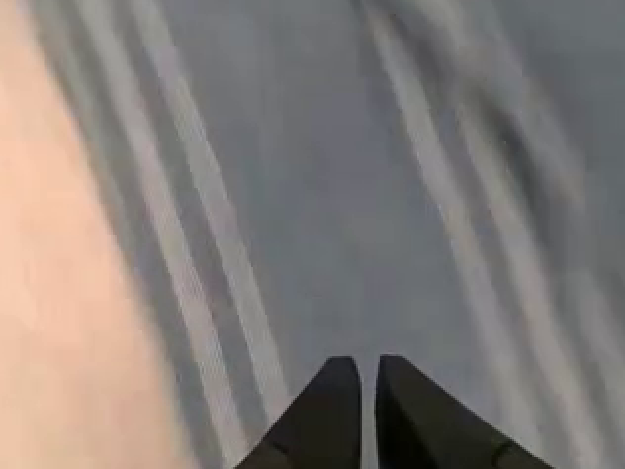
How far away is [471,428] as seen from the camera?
7.6cm

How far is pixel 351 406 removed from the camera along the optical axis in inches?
3.33

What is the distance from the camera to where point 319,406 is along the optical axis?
0.083 m

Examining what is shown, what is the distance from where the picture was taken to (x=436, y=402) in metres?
0.084
